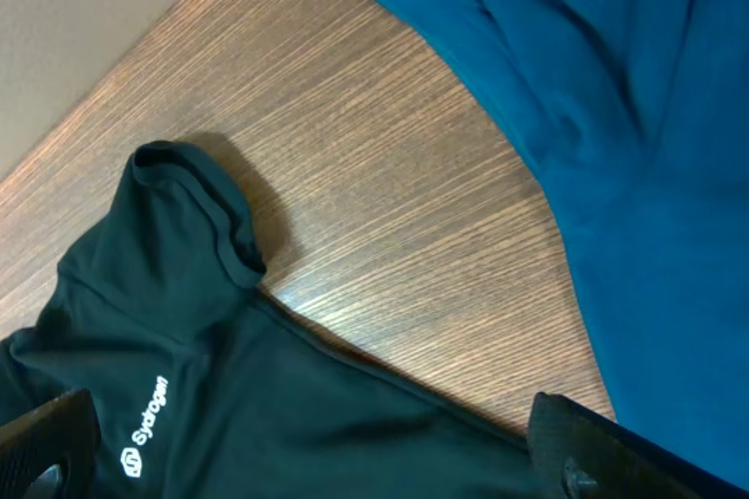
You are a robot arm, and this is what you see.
Report fingertip-to-black fabric shirt seen at column 246, row 413 range. Measure in centimeters.
23.6 centimetres
